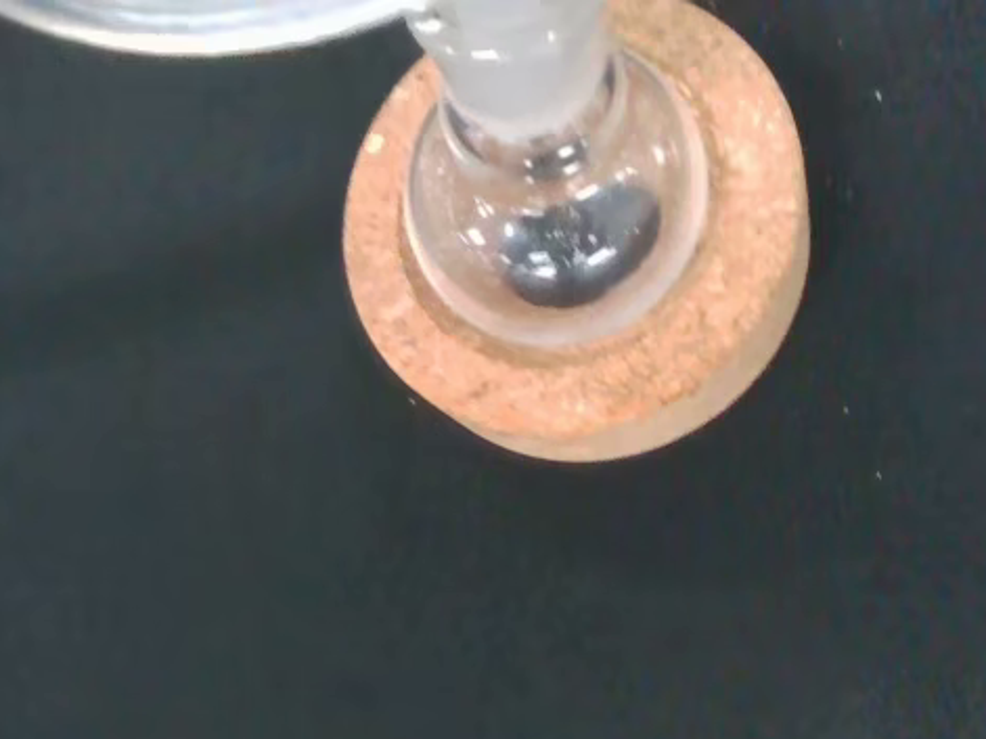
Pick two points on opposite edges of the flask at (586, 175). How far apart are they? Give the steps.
True span: about 4.9 cm
Edges: (409, 175), (706, 175)
Span in pixels = 706 - 409 = 297 px
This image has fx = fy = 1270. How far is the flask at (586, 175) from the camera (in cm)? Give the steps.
Depth = focal length * true span / span in pixels = 1270 * 4.9 / 297 = 21.0 cm
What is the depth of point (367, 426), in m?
0.258
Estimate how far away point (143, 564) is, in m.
0.273
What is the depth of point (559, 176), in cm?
19.9
